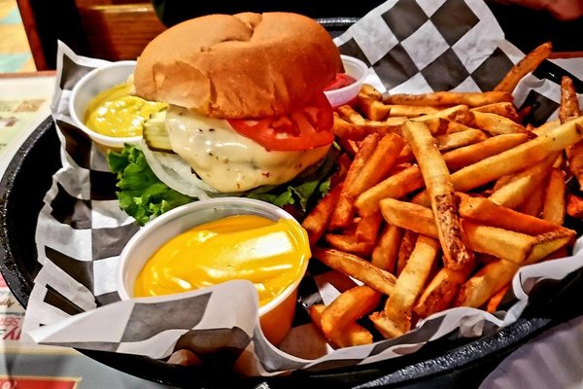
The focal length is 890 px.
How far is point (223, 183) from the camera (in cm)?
40.6
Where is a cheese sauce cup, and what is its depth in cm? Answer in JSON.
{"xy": [220, 256], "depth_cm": 37.1}
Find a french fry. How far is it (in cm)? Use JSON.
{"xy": [471, 231], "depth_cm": 35.4}
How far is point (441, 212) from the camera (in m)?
0.352
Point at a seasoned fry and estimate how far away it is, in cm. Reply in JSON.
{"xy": [417, 181], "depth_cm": 38.2}
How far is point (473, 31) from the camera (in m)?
0.490
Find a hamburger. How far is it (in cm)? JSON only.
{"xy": [238, 101], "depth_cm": 39.3}
